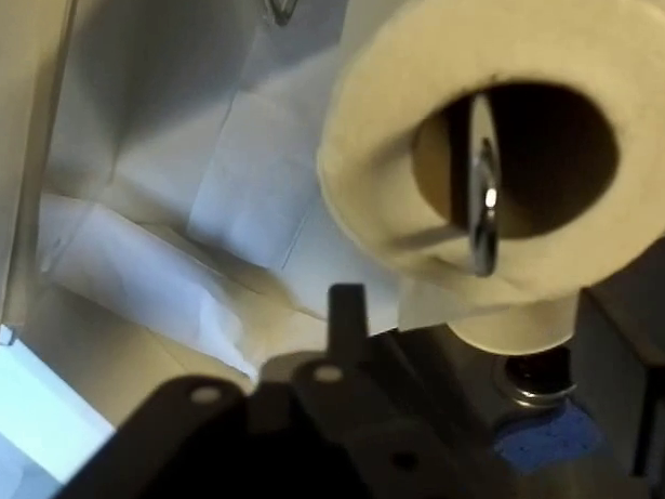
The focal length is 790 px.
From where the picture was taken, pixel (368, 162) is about 0.179m away.
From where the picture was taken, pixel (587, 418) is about 0.937m away.
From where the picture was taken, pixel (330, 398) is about 0.119m away.
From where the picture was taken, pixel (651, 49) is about 0.155m away.
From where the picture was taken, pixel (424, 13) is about 0.155m away.
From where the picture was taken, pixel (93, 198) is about 0.575m away.
